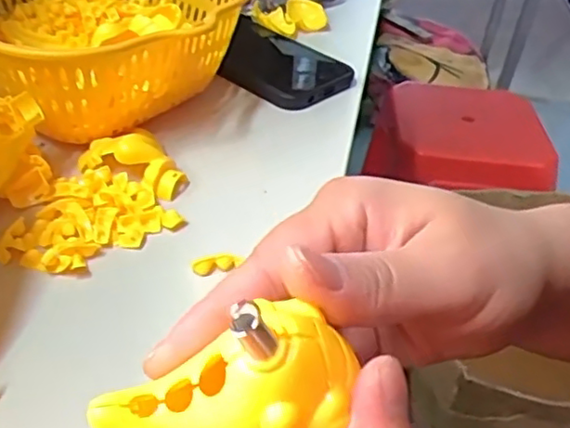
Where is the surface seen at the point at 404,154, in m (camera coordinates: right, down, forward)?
(0.190, -0.095, 1.030)

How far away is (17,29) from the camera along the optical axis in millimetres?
424

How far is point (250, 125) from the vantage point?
44.6cm

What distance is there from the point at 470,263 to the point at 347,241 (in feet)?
0.12

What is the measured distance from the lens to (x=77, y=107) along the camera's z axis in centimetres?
36.6

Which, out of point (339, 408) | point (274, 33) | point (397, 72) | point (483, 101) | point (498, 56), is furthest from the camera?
point (498, 56)

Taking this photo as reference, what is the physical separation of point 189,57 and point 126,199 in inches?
4.27

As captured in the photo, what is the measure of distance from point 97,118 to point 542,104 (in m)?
1.97

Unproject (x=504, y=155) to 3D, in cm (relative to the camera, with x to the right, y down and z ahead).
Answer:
(35.1, -9.4, 104.0)

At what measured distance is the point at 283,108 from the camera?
1.527ft

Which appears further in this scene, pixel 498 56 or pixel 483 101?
pixel 498 56

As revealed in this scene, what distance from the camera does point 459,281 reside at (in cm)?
18.6

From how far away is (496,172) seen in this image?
1.03m

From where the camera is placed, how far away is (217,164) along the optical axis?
1.324 feet

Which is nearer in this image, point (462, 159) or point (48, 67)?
point (48, 67)

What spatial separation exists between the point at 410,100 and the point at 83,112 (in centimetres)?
83.7

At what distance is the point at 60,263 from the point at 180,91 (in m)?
0.16

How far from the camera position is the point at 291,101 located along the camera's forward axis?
46.1 centimetres

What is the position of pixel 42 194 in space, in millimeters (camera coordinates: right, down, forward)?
(-136, -11, 353)

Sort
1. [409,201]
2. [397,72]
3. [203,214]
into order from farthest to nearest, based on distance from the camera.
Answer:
[397,72]
[203,214]
[409,201]

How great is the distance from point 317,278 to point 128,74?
24.8cm

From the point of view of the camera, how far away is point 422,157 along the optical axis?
40.56 inches

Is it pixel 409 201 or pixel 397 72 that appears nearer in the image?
pixel 409 201
